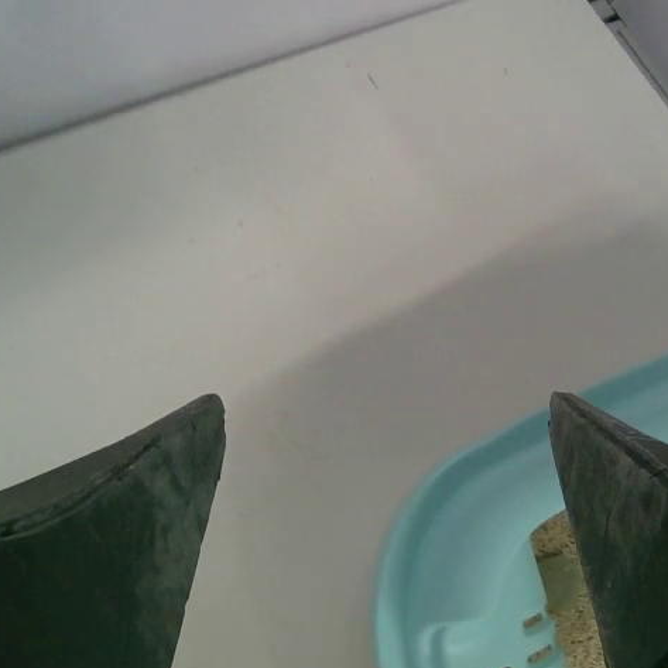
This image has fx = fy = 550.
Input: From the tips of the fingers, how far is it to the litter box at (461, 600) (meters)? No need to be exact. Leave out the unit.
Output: 0.12
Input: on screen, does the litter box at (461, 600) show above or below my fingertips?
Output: below
